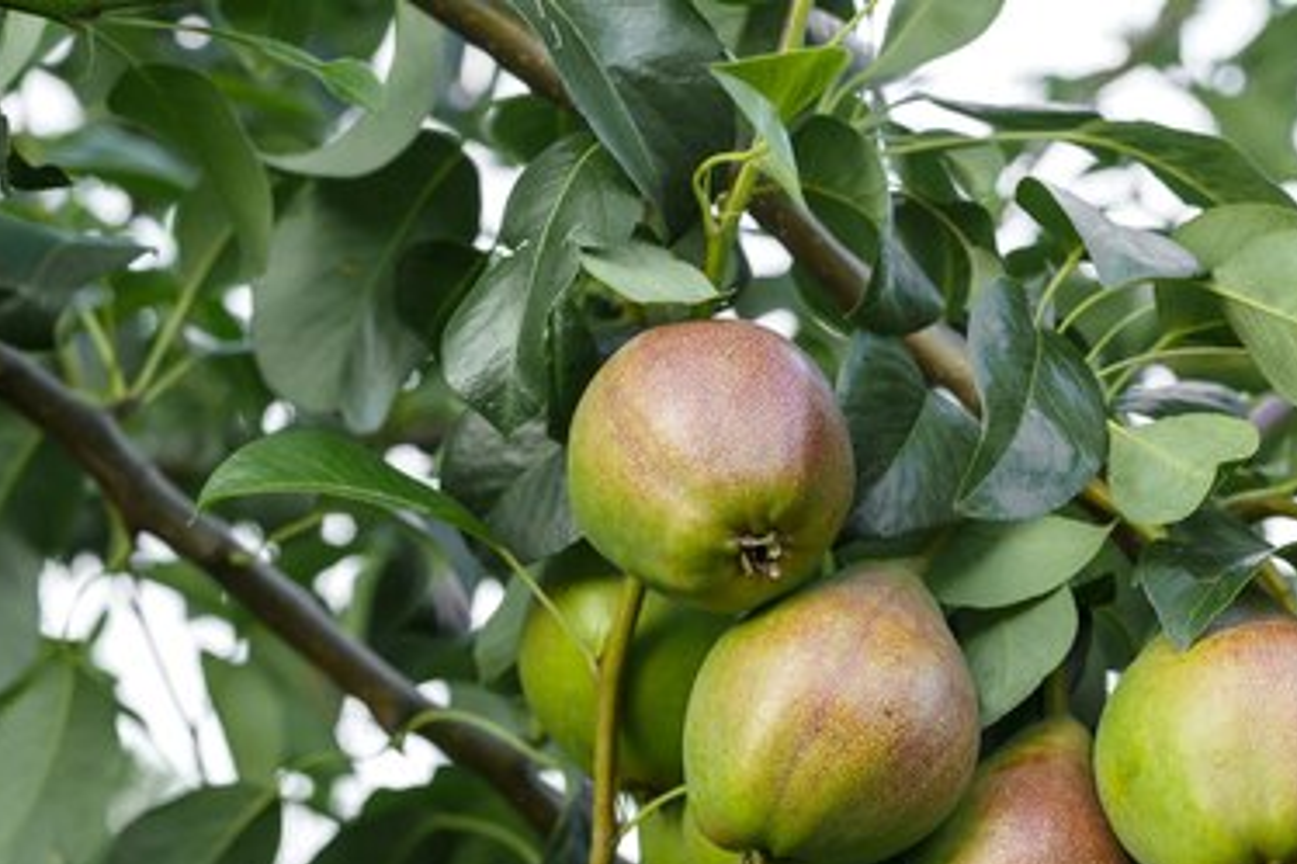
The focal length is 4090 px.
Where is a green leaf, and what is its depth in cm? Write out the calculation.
Position in the image: (1139, 147)
Opposite edges: (941, 102), (1295, 206)
Apparent size = √((1295 − 941)² + (206 − 102)²) = 369 px
Actual size ≈ 9.6 cm
Distance from the camera = focal length × actual size / apparent size = 4090 × 9.6 / 369 = 106.4 cm
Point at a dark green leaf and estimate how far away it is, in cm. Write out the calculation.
Position in the image: (331, 477)
Opposite edges: (223, 459), (483, 525)
Apparent size = √((483 − 223)² + (525 − 459)²) = 268 px
Actual size ≈ 6.7 cm
Distance from the camera = focal length × actual size / apparent size = 4090 × 6.7 / 268 = 102.2 cm
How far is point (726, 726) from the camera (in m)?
0.961
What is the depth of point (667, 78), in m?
1.004
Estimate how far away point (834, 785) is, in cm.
94.6
